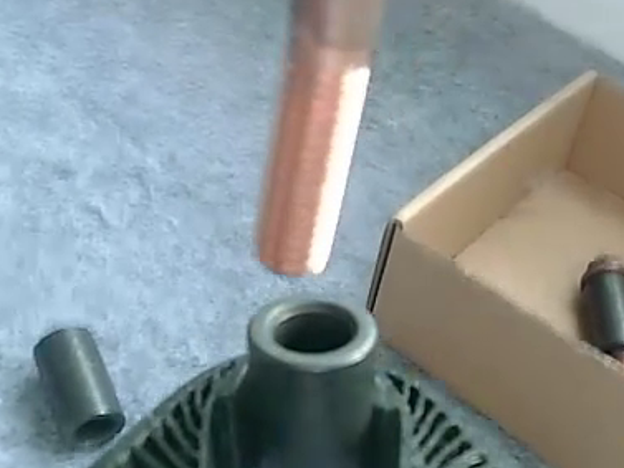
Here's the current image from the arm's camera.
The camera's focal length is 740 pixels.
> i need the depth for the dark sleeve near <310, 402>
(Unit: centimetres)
10.2 centimetres.
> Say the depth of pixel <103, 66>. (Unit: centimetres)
36.9 centimetres.
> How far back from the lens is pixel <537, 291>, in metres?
0.287 metres.
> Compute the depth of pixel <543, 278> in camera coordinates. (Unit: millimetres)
293 millimetres.
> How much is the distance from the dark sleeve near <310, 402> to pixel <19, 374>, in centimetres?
16.1 centimetres.
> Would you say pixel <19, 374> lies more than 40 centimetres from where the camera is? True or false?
False.
